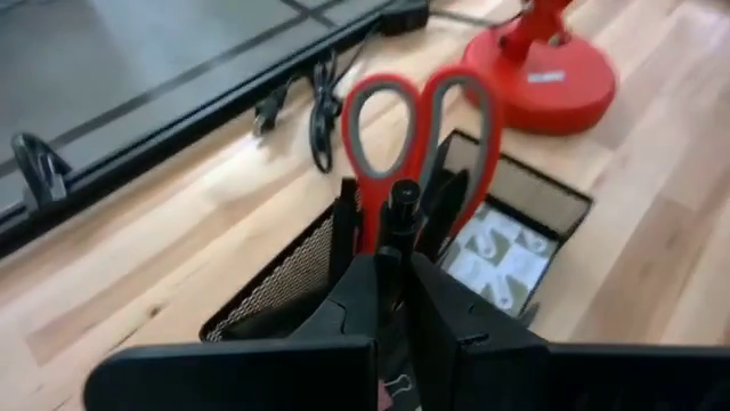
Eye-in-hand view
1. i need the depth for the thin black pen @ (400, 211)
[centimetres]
9.6
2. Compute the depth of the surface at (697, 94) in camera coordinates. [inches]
14.9
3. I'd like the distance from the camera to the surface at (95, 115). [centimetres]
152.8
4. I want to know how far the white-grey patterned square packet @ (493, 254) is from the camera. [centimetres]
25.5
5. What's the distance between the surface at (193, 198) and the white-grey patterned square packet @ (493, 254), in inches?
9.3
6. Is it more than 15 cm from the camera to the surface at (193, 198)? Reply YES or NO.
YES
